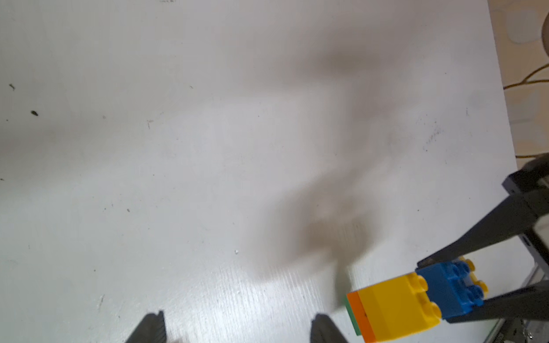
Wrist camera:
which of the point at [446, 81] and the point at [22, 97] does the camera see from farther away the point at [446, 81]
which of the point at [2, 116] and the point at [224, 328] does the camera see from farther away the point at [224, 328]
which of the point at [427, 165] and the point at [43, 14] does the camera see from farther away the point at [427, 165]
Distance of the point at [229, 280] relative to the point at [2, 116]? 17.5 centimeters
